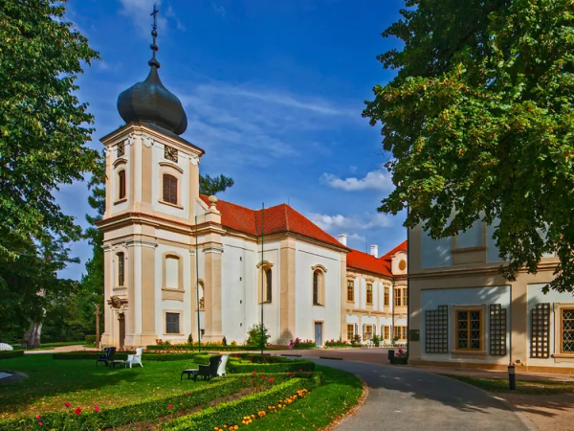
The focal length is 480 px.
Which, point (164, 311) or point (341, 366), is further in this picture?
point (164, 311)

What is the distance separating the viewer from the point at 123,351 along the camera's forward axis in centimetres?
2625

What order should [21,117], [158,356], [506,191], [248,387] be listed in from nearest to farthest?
[21,117] < [506,191] < [248,387] < [158,356]

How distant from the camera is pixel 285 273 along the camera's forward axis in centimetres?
3775

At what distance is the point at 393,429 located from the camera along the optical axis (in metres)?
8.61

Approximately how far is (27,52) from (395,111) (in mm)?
7319

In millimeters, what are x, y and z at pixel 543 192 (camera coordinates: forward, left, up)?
(9273, -4912, 448)

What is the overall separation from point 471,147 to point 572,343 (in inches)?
463

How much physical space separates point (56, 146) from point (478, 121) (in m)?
7.87

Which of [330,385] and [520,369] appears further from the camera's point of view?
[520,369]

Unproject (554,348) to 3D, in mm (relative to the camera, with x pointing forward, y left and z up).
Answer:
(17172, -9469, -4692)

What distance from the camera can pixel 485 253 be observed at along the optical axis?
62.6ft

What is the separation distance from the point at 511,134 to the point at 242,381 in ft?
27.4

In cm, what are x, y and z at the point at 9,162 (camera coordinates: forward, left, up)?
(866, 496, 95)

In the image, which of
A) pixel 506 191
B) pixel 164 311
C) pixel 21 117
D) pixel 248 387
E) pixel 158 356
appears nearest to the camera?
pixel 21 117

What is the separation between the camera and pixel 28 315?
10.9 m

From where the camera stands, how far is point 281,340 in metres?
36.9

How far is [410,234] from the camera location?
2141 cm

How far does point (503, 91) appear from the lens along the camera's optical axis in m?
9.56

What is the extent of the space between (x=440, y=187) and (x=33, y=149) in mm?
7454

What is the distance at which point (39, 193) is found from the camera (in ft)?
30.7

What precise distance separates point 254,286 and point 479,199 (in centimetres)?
3090

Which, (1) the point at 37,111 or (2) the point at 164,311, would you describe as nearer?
(1) the point at 37,111
